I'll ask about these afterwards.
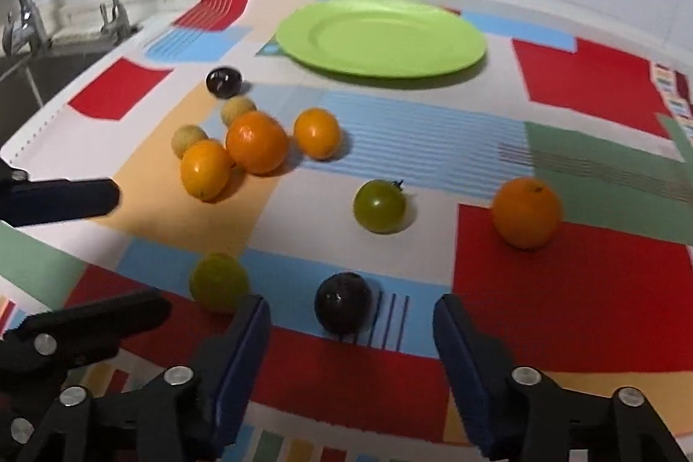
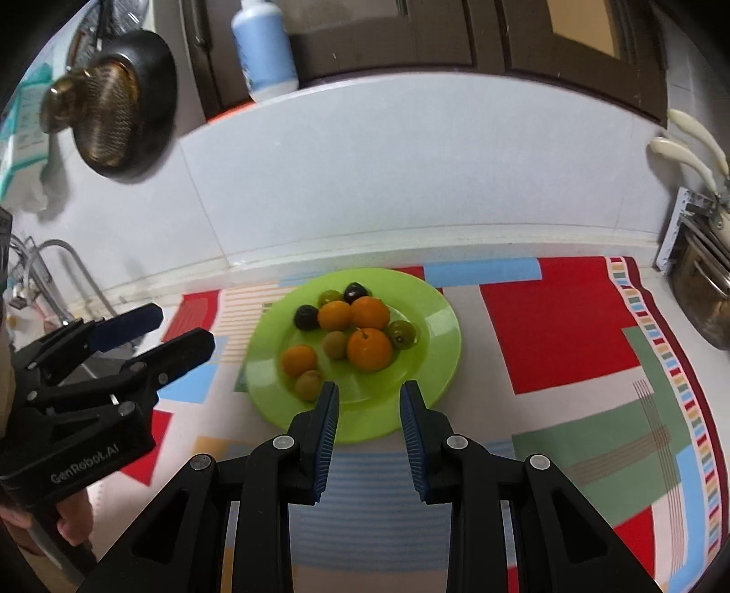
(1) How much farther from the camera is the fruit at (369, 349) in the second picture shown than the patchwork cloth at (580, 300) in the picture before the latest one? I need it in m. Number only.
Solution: 0.07
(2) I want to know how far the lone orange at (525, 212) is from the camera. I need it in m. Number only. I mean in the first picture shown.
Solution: 0.18
